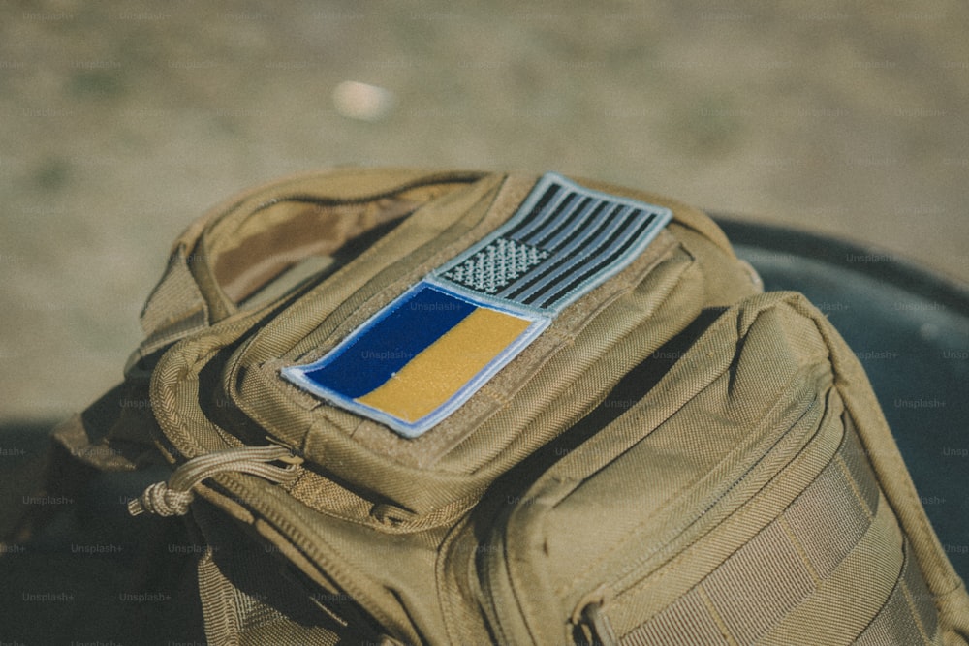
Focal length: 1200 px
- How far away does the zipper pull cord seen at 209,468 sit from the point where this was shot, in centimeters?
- about 41.2 centimeters
